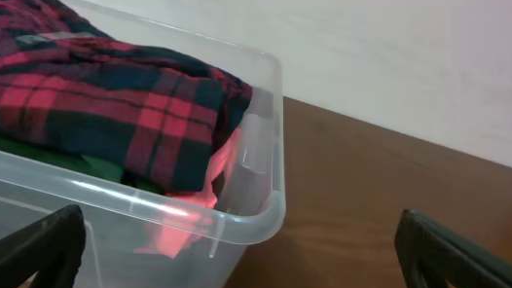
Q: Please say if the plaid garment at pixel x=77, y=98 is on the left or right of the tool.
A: left
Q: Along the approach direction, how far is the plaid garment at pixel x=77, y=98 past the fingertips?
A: about 0.108 metres
